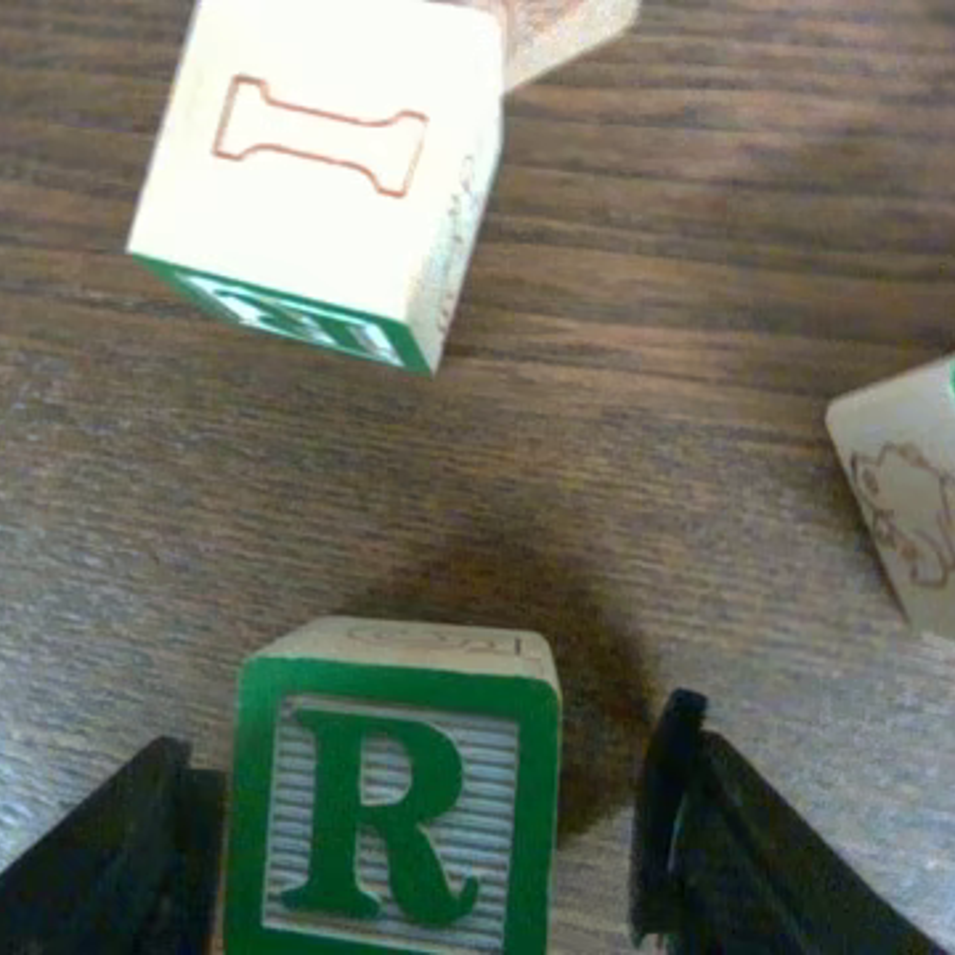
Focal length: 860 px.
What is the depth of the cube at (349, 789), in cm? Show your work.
Real size ≈ 2.9 cm
Endpoints: (234, 783), (555, 800)
Apparent size = √((555 - 234)² + (800 - 783)²) = 321 px
Distance from the camera = focal length · real size / apparent size = 860 · 2.9 / 321 = 7.8 cm
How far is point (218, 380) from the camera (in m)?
0.116
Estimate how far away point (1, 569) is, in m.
0.119
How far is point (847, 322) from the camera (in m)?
0.104
